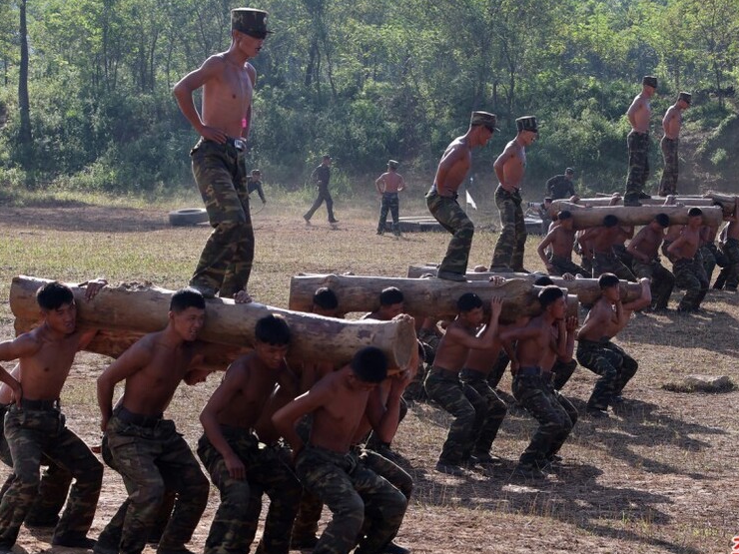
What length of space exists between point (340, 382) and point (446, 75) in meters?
40.0

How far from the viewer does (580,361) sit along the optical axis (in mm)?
12756

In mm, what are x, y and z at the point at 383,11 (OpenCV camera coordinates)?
(710, -13003, 58929)

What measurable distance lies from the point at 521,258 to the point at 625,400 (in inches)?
89.3

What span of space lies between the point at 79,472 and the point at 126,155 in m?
38.6

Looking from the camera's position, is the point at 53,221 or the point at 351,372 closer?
the point at 351,372

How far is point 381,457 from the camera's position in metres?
7.55

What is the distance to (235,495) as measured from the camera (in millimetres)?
7078

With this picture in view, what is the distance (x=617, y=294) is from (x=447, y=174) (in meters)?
2.27

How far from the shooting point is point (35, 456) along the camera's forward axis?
7.31 meters

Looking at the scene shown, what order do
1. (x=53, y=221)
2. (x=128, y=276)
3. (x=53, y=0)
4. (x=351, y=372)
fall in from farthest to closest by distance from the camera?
(x=53, y=0), (x=53, y=221), (x=128, y=276), (x=351, y=372)

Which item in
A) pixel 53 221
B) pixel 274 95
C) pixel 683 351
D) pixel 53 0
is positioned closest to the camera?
pixel 683 351

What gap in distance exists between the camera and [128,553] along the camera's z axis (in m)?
6.96

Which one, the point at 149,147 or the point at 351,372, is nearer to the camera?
the point at 351,372

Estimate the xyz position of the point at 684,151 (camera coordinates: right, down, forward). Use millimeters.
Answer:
(10413, -4161, 39452)

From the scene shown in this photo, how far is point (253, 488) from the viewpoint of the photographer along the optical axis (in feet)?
24.2

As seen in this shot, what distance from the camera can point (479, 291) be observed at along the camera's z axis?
1104cm

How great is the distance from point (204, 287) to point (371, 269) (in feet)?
42.6

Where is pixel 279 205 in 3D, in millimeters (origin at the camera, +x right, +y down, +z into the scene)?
(-2877, -2292, 38502)

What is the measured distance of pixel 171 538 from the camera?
23.8ft

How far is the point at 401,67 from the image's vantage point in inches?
2069

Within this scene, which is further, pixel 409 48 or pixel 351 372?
pixel 409 48

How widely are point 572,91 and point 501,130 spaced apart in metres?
3.38
